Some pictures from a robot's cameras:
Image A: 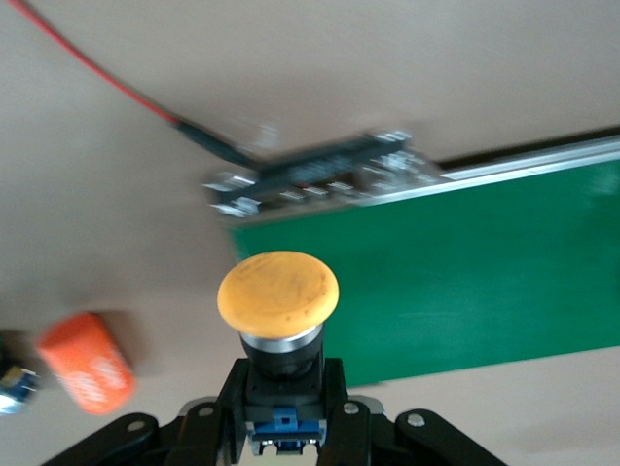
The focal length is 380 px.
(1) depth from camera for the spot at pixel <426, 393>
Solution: approx. 39.4 cm
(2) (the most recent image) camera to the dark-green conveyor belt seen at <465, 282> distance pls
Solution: approx. 24.2 cm
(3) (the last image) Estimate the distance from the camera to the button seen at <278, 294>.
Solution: approx. 11.8 cm
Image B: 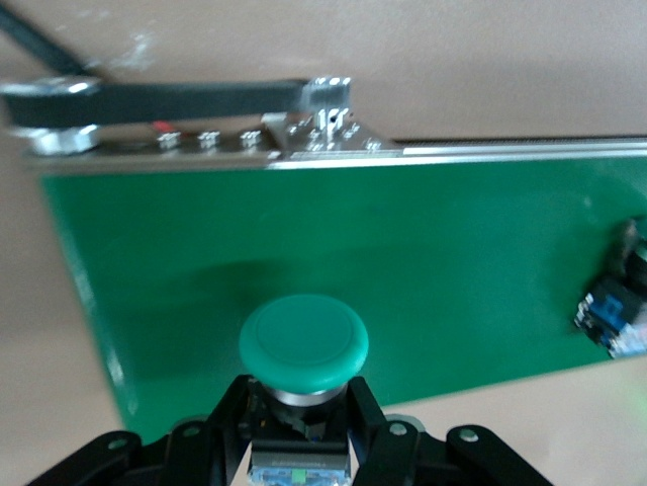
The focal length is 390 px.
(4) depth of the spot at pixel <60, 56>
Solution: approx. 16.6 cm
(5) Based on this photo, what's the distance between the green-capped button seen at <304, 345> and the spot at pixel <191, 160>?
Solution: approx. 7.7 cm
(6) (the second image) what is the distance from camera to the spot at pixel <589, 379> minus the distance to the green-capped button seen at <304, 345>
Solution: approx. 29.3 cm
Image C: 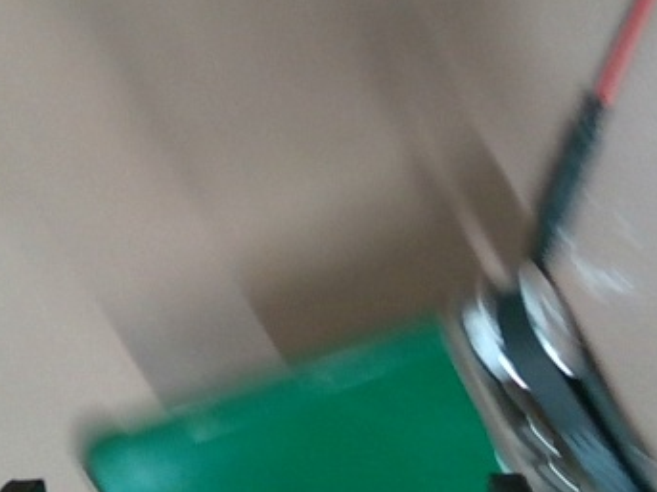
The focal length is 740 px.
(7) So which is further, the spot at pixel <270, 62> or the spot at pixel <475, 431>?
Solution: the spot at pixel <270, 62>
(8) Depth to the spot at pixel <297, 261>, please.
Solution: approx. 29.1 cm
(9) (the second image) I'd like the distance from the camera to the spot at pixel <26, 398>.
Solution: approx. 24.6 cm
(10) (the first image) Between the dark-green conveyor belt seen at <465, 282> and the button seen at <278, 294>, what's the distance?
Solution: approx. 16.6 cm
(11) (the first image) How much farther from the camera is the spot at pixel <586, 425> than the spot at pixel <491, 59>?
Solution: approx. 17.3 cm
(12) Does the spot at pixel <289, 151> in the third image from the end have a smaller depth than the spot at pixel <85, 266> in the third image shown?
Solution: yes
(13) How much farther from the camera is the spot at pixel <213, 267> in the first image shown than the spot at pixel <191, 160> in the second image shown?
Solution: 17.8 cm
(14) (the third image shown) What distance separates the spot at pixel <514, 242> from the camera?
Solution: approx. 25.8 cm
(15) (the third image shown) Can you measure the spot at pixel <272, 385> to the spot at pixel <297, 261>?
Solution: approx. 6.4 cm
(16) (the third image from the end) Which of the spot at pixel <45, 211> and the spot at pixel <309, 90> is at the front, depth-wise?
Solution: the spot at pixel <309, 90>
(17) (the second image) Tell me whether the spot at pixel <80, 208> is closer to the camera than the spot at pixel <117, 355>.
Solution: yes
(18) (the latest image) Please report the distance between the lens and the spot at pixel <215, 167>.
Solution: approx. 28.6 cm
